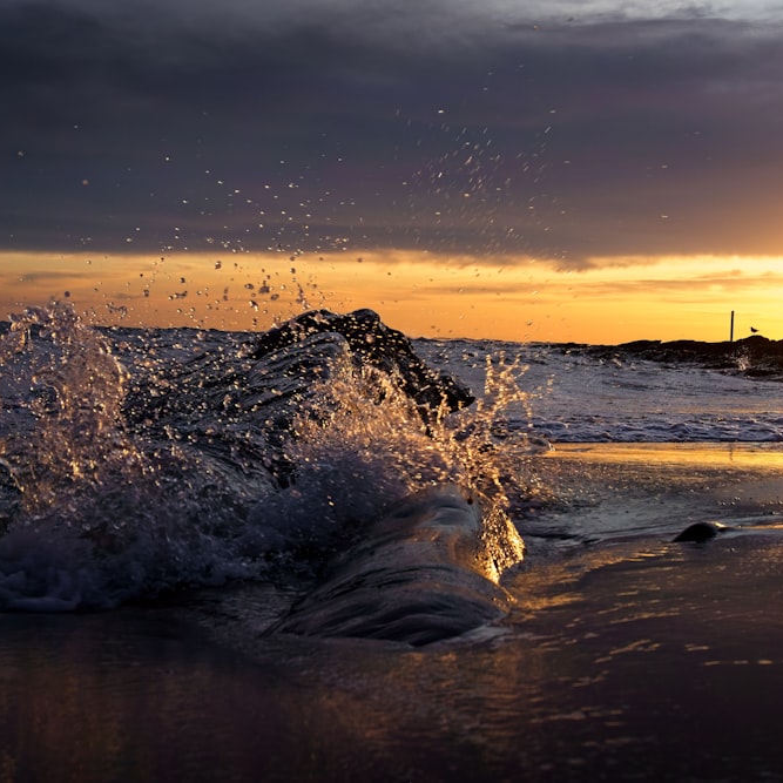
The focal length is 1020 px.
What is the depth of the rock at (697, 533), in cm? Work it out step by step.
Edges: (672, 542), (729, 527)
Actual span: about 24.3 cm
Apparent span = sqrt((729 - 672)^2 + (542 - 527)^2) = 59 px
Depth = focal length * actual span / apparent span = 1020 * 24.3 / 59 = 420.1 cm
